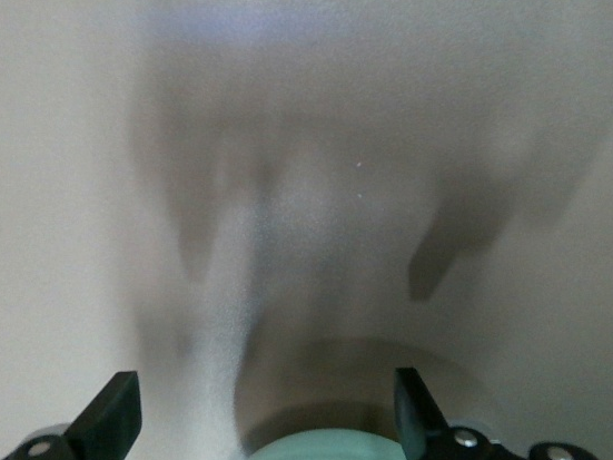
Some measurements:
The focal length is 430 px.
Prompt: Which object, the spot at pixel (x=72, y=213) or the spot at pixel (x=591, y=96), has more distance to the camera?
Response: The spot at pixel (x=72, y=213).

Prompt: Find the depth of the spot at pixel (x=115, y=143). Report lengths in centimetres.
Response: Approximately 15.5cm.

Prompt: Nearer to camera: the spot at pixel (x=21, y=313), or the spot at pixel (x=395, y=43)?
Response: The spot at pixel (x=395, y=43).

